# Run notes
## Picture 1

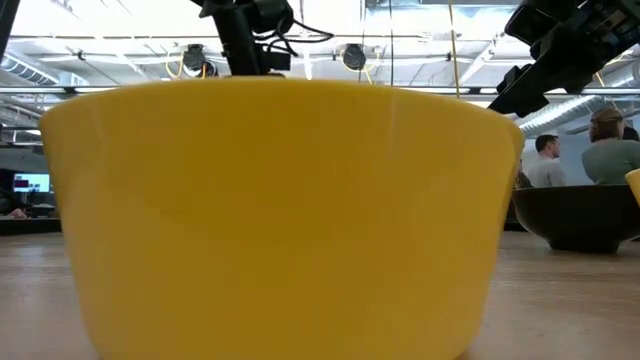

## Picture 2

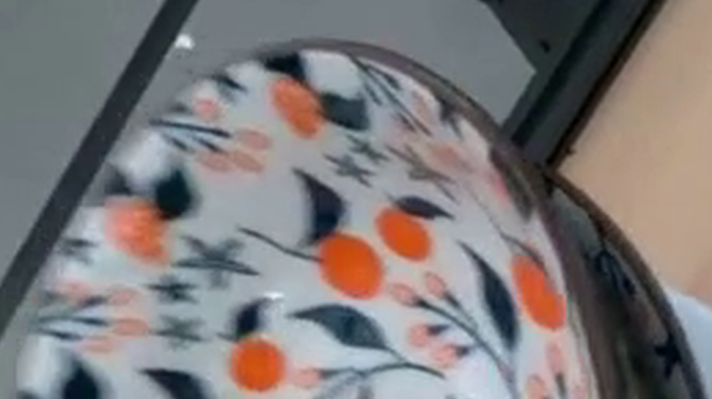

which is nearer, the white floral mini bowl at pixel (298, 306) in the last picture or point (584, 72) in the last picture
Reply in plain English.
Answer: The white floral mini bowl at pixel (298, 306) in the last picture sits closer.
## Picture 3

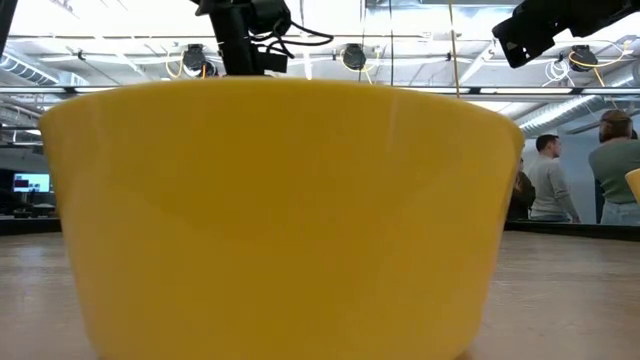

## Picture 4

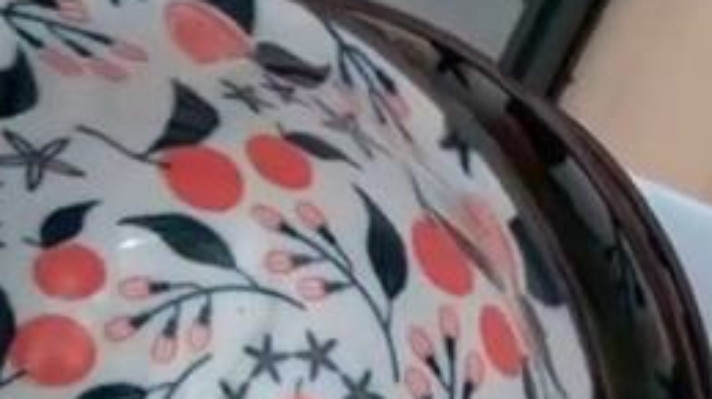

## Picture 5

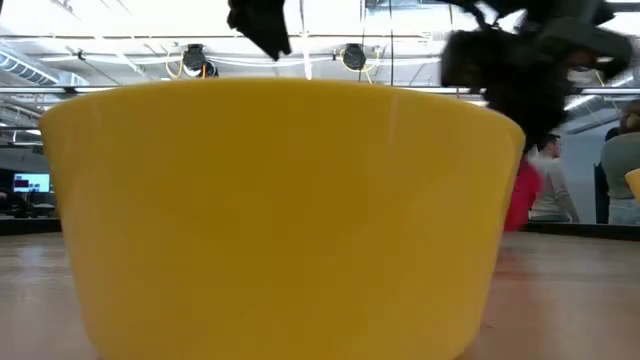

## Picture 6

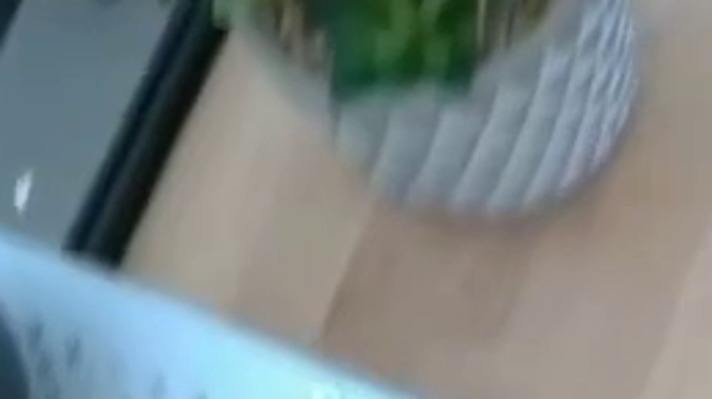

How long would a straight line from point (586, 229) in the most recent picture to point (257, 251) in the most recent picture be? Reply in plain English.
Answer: That's roughly 151 mm.
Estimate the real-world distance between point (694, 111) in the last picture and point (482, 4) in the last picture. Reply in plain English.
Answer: Looks like 143 mm.
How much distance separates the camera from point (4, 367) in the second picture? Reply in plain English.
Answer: The depth is 1624 mm.
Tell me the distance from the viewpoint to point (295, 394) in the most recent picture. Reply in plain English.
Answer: The depth is 241 mm.
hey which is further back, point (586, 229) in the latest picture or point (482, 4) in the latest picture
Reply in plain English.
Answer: Point (586, 229) in the latest picture, I'd say.
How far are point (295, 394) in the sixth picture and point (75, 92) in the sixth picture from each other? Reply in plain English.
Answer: Looks like 1468 mm.
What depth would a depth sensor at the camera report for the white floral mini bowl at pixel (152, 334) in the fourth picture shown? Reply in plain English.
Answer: Somewhere near 155 mm.
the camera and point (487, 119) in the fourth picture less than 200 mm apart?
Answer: yes
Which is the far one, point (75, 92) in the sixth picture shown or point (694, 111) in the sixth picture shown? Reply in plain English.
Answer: That would be point (75, 92) in the sixth picture shown.
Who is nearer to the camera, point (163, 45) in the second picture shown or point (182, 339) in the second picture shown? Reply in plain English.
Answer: Point (182, 339) in the second picture shown, it seems.
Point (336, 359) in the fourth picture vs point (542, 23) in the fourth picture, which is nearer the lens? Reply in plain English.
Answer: It looks like point (336, 359) in the fourth picture is nearer.
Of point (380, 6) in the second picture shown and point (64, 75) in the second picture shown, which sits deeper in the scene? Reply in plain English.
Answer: Point (64, 75) in the second picture shown sits farther back.
